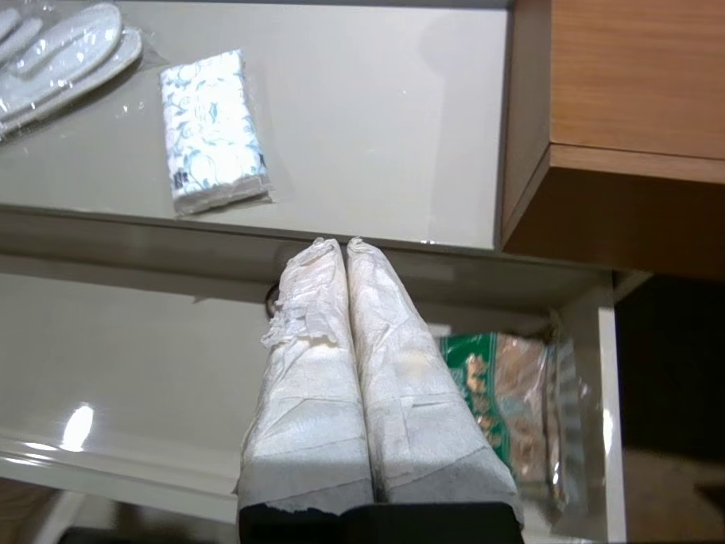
width of the tissue pack near (213, 131)? No need to be exact. Don't use digits. -> Ten centimetres.
